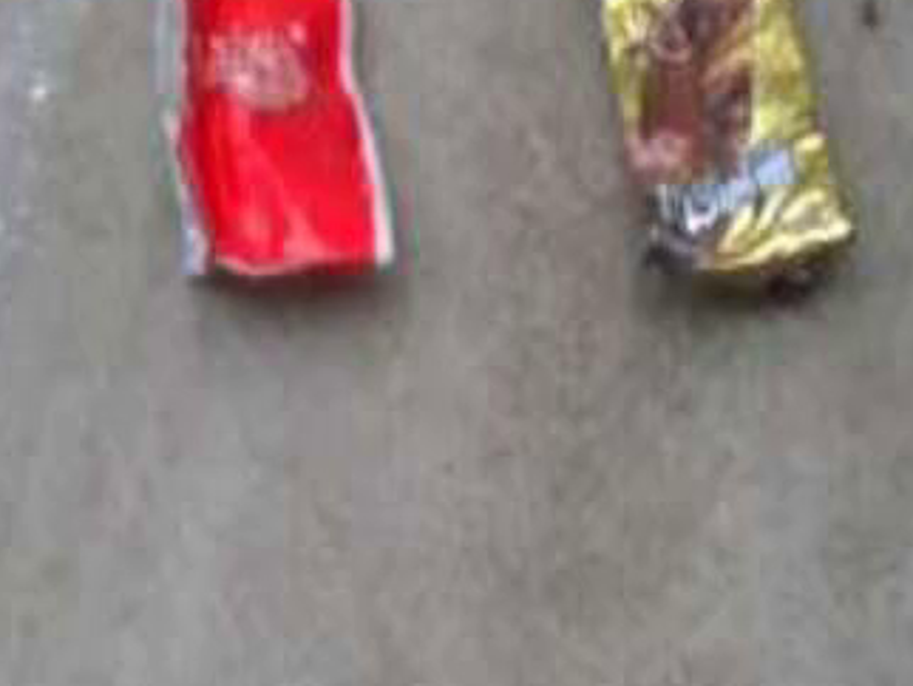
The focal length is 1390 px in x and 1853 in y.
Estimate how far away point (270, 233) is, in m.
0.548
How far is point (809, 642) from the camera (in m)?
0.434
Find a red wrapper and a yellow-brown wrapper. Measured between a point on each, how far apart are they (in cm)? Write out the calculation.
Red wrapper: pixel (282, 111), depth ~ 57.3 cm
Yellow-brown wrapper: pixel (718, 46), depth ~ 55.4 cm
Offset in the image plane ~ 17.6 cm
Depth offset = 57.3 - 55.4 = 1.9 cm
Total distance = sqrt(offset in the image plane**2 + depth offset**2) = sqrt(17.6**2 + 1.9**2) = 17.7 cm
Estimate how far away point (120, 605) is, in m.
0.520
